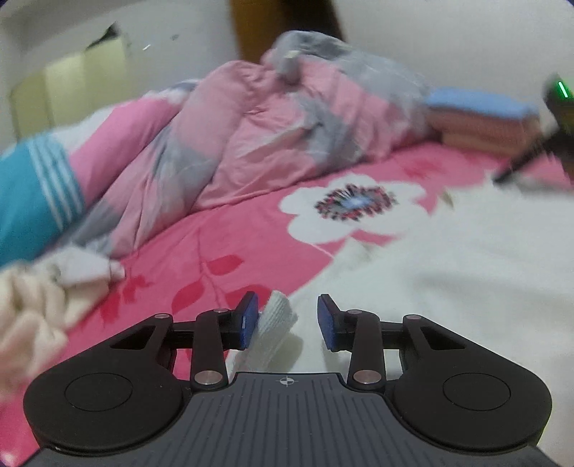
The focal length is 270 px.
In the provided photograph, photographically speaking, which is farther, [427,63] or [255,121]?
[427,63]

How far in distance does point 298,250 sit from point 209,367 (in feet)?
0.863

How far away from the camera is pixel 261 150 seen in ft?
1.762

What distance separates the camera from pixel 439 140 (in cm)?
64.1

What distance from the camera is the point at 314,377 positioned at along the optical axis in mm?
66

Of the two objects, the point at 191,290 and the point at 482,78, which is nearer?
the point at 191,290

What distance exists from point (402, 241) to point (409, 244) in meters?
0.011

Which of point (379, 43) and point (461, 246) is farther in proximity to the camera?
point (379, 43)

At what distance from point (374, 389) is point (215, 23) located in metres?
2.826

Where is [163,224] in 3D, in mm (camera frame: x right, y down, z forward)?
(-235, -22, 468)

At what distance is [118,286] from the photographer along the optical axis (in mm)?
337

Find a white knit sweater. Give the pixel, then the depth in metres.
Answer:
[466,269], 0.196 metres

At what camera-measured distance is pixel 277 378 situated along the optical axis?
6.5 cm

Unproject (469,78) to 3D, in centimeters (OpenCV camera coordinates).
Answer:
(104.6, -90.6, 107.0)

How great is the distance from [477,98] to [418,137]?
0.205 m

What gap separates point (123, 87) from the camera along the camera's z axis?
4.866 feet

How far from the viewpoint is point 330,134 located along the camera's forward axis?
0.545 metres

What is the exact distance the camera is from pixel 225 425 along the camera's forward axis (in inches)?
1.82
